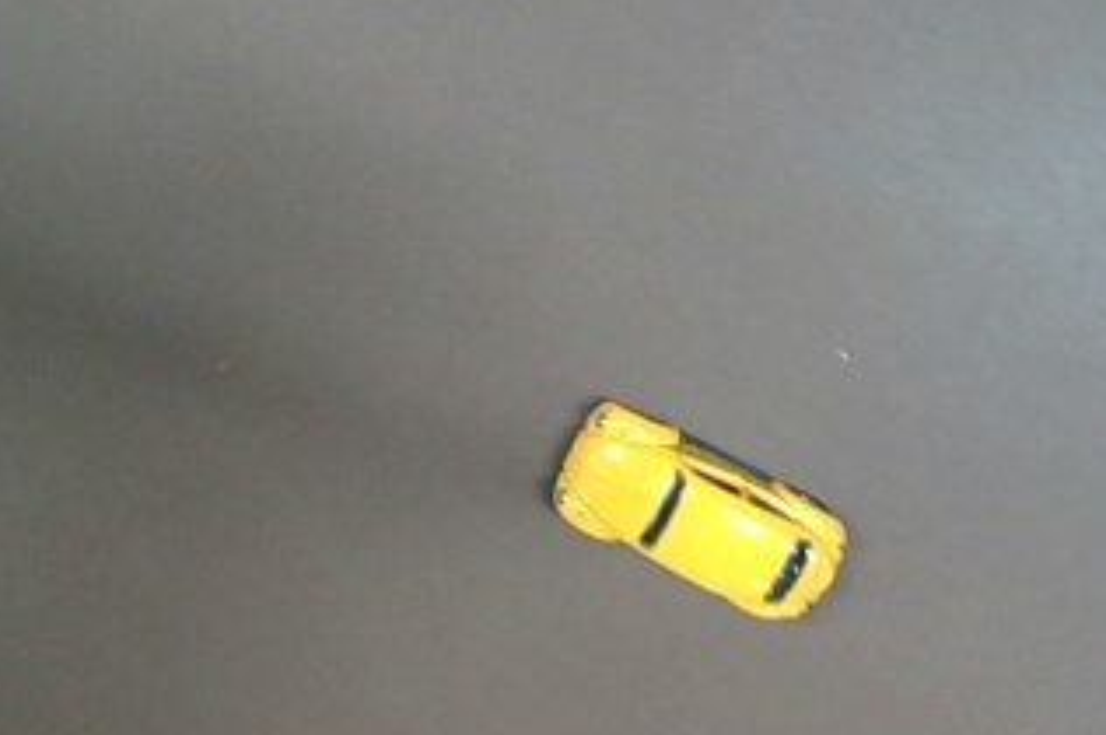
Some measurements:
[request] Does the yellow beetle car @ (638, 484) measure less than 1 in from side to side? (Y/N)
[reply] N
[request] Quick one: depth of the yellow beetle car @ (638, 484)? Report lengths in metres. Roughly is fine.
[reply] 0.46 m
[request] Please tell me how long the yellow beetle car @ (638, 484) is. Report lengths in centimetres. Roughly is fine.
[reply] 10 cm
